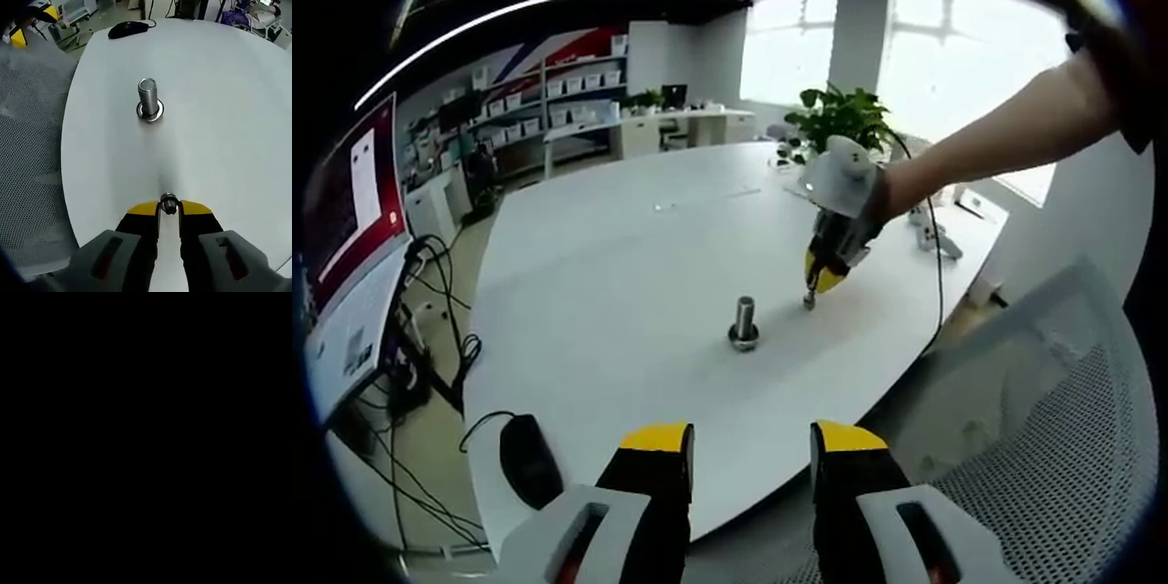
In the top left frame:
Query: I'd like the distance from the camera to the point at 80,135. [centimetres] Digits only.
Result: 18.8
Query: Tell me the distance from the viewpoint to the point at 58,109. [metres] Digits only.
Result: 0.223
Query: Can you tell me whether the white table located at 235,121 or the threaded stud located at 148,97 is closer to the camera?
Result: threaded stud
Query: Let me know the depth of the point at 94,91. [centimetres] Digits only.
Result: 20.7
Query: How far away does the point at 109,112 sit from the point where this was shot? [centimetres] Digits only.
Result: 19.1
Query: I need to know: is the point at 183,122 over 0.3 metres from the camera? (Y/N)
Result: N.
